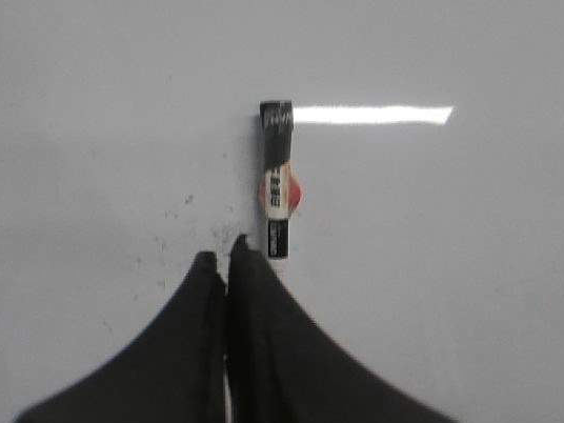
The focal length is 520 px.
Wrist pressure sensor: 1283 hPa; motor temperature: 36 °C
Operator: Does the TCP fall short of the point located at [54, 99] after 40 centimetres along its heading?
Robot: no
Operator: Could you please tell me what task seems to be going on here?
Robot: The gripper seems to be approaching the marker-like object, perhaps to pick it up.
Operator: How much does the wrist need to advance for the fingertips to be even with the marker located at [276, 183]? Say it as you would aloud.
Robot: twenty-two centimetres
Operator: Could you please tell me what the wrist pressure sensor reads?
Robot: 1283 hPa
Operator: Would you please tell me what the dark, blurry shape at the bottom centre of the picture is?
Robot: It appears to be part of the gripper.
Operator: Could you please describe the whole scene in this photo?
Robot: A slim black and white object that looks like a marker appears against a plain, pale surface, with a rounded red shape partly behind it. A dark, blurry gripper reaches in from the bottom, and a bright white strip shows near the top.
